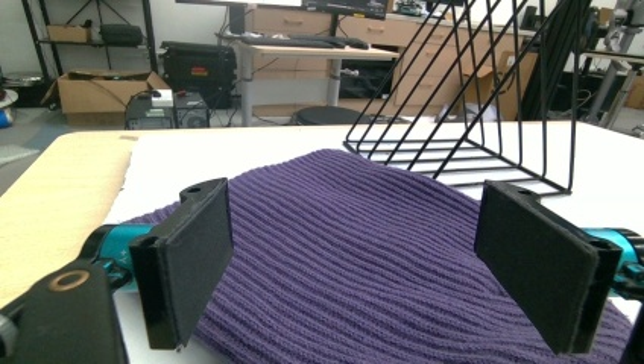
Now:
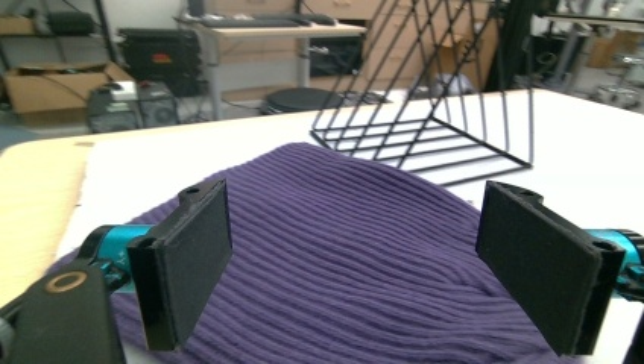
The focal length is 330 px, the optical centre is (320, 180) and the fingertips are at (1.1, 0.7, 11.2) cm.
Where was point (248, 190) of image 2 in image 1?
[284, 187]
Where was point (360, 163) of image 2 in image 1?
[395, 171]
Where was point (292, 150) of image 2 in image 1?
[327, 156]
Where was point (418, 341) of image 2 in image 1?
[456, 344]
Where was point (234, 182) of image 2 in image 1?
[270, 179]
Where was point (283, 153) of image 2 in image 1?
[318, 158]
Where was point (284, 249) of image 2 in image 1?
[318, 244]
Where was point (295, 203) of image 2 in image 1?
[330, 203]
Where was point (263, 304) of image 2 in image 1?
[297, 293]
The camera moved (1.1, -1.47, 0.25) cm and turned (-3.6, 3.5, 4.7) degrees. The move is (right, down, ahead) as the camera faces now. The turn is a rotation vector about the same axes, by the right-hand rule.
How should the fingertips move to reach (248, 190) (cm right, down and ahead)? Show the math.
Match in image 1: (284, 187)
Lens distortion: small
Without the rotation = (284, 187) rotated by (3.6, -3.5, -4.7) degrees = (263, 170)
Parallax in y = 170 - 190 = -20 px
Pixels from centre = 170 - 180 = -10 px
Depth = (focal length * move down - pixels from centre * move ahead) / parallax = (330 * (-1.47) - (-10) * 0.25) / (-20) = (-485.1 - (-2.5)) / (-20) = -482.6 / (-20) = 24.1 cm
Right of the camera = (x - centre x) * depth / focal length = (248 - 320) * 24.1 / 330 = -5.3 cm
Down from the camera = (y - centre y) * depth / focal length = (190 - 180) * 24.1 / 330 = 0.7 cm
Offset = (right, down, depth) - fingertips = (-5.3, 0.7, 24.1) - (1.1, 0.7, 11.2) = (-6.4, 0.0, 12.9) cm
Between the fingers? no
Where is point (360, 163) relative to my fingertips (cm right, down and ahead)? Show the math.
Match in image 1: (395, 171)
Lens distortion: small
Without the rotation = (395, 171) rotated by (3.6, -3.5, -4.7) degrees = (373, 145)
Parallax in y = 145 - 163 = -18 px
Pixels from centre = 145 - 180 = -35 px
Depth = (focal length * move down - pixels from centre * move ahead) / parallax = (330 * (-1.47) - (-35) * 0.25) / (-18) = (-485.1 - (-8.75)) / (-18) = -476.35 / (-18) = 26.5 cm
Right of the camera = (x - centre x) * depth / focal length = (360 - 320) * 26.5 / 330 = 3.2 cm
Down from the camera = (y - centre y) * depth / focal length = (163 - 180) * 26.5 / 330 = -1.4 cm
Offset = (right, down, depth) - fingertips = (3.2, -1.4, 26.5) - (1.1, 0.7, 11.2) = (2.1, -2.1, 15.3) cm
Between the fingers? no
